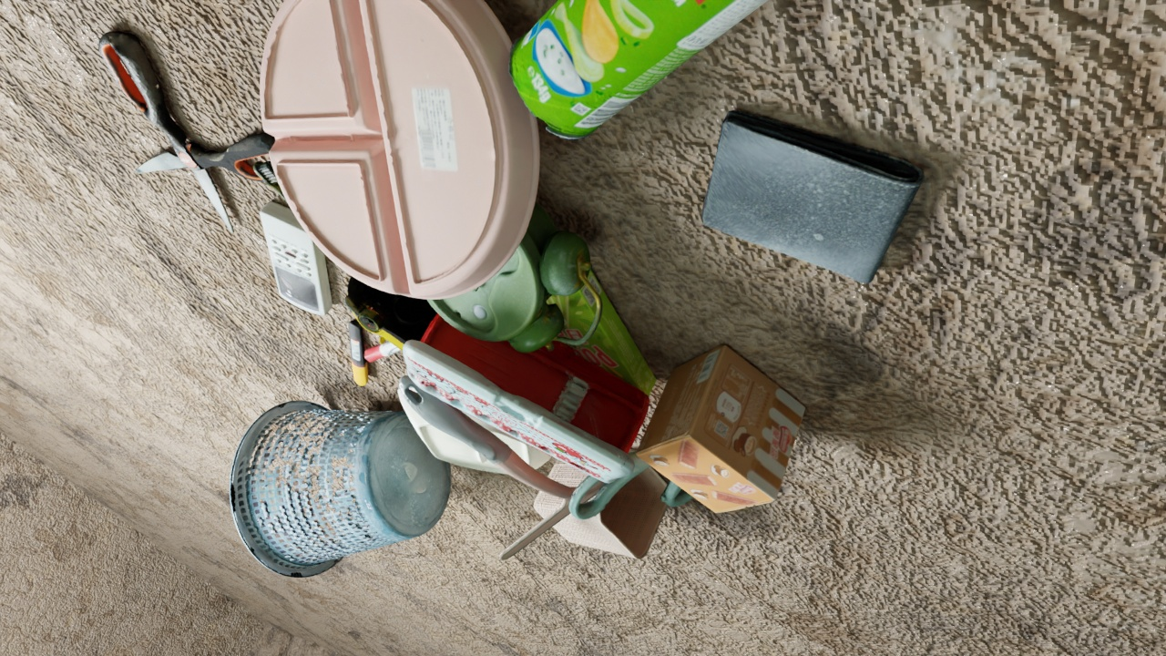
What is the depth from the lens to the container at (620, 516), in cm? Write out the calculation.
Opposite edges: (533, 508), (666, 508)
Physical span across the view: about 14.5 cm
Apparent span = 666 - 533 = 133 px
Focal length: about 840 px
Depth = focal length * physical span / apparent span = 840 * 14.5 / 133 = 91.6 cm
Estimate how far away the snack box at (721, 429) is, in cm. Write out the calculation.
Opposite edges: (664, 388), (784, 475)
Physical span across the view: about 12.3 cm
Apparent span = sqrt((784 - 664)^2 + (475 - 388)^2) = 148 px
Depth = focal length * physical span / apparent span = 840 * 12.3 / 148 = 69.8 cm
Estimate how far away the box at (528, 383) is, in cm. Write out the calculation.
Opposite edges: (402, 350), (632, 463)
Physical span across the view: about 20.8 cm
Apparent span = sqrt((632 - 402)^2 + (463 - 350)^2) = 256 px
Depth = focal length * physical span / apparent span = 840 * 20.8 / 256 = 68.2 cm
